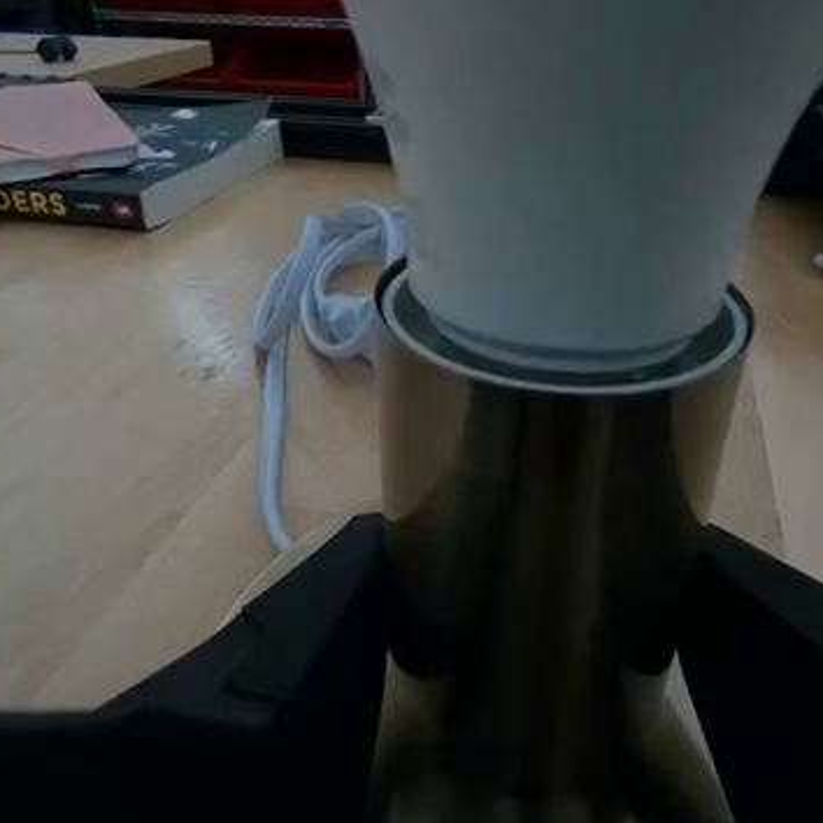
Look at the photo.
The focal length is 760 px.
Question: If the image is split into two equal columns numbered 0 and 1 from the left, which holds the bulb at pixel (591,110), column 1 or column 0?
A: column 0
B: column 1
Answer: B

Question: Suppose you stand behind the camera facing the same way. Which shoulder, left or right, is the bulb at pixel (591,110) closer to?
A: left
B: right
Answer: B

